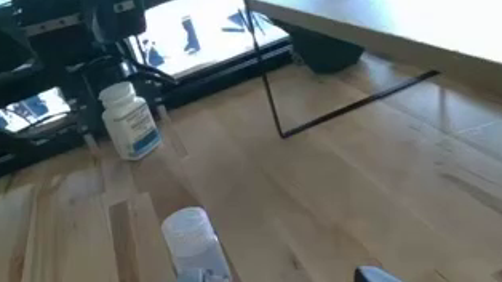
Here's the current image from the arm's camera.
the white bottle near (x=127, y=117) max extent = 88 mm
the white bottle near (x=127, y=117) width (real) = 53 mm
